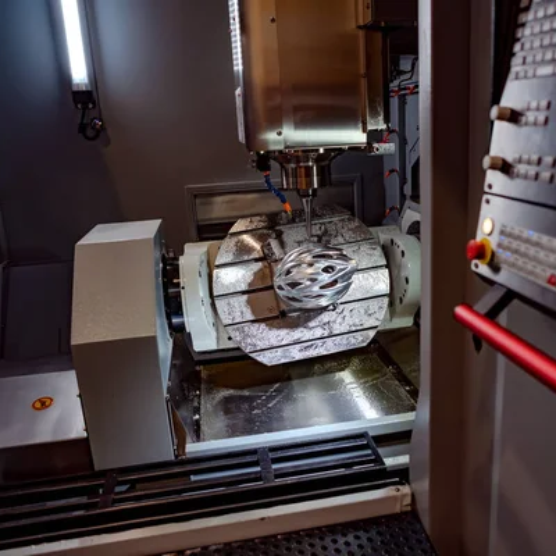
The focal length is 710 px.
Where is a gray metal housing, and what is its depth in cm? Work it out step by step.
Pixel: (121, 345)
Edges: (116, 225), (129, 464)
Span in pixels = sqrt((129 - 116)^2 + (464 - 225)^2) = 239 px
Actual span: about 68.0 cm
Depth = focal length * actual span / span in pixels = 710 * 68.0 / 239 = 202.0 cm
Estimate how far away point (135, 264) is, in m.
2.051
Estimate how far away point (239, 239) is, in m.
2.561
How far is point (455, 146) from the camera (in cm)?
144.1
